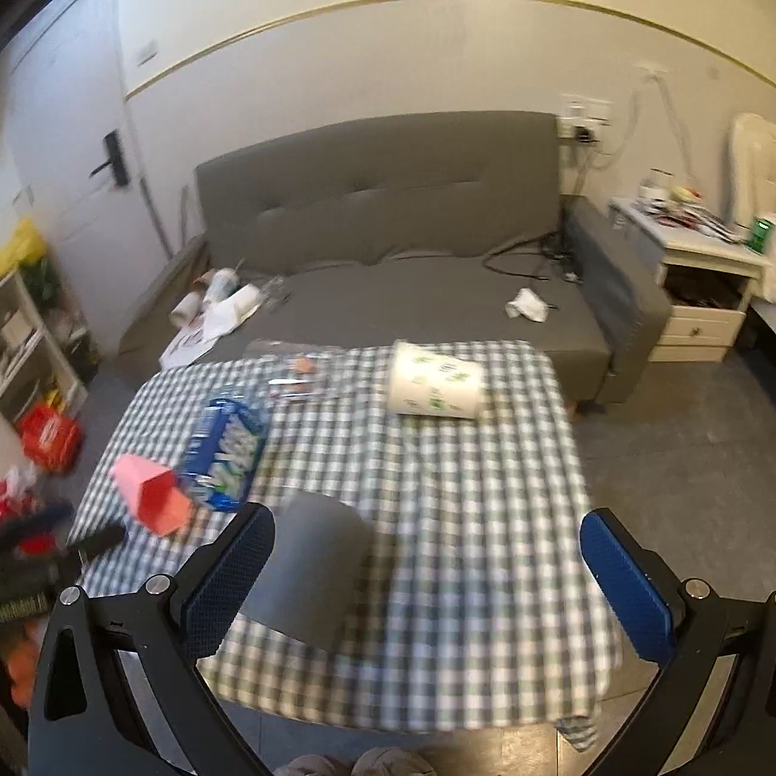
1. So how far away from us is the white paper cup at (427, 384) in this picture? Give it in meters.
That's 0.324m.
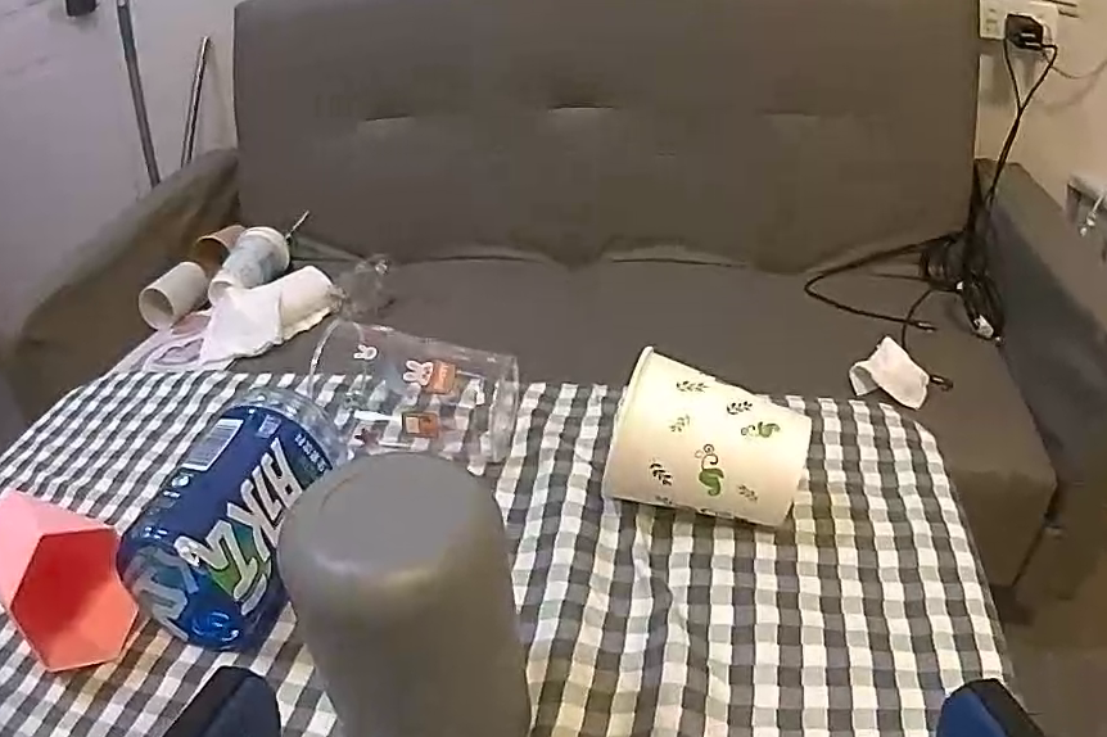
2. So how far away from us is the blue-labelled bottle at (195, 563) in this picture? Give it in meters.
That's 0.267m.
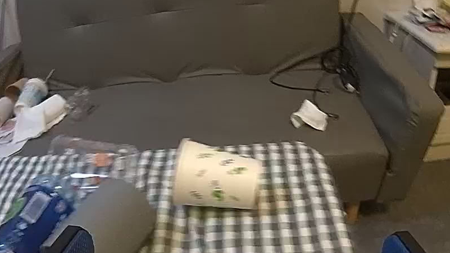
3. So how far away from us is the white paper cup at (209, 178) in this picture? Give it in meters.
That's 0.334m.
